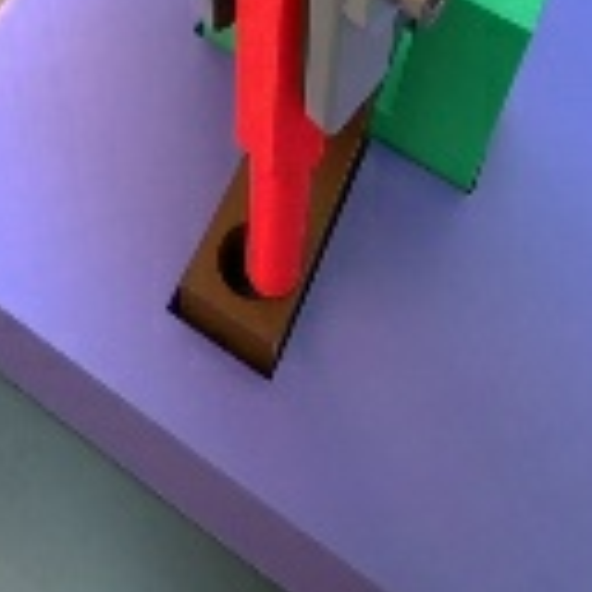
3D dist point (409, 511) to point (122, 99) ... 13.0 centimeters
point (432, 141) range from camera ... 22.7 centimeters
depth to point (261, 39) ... 14.3 centimeters
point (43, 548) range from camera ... 23.1 centimeters
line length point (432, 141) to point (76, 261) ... 11.2 centimeters
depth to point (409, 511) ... 19.5 centimeters
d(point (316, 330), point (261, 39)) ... 8.3 centimeters
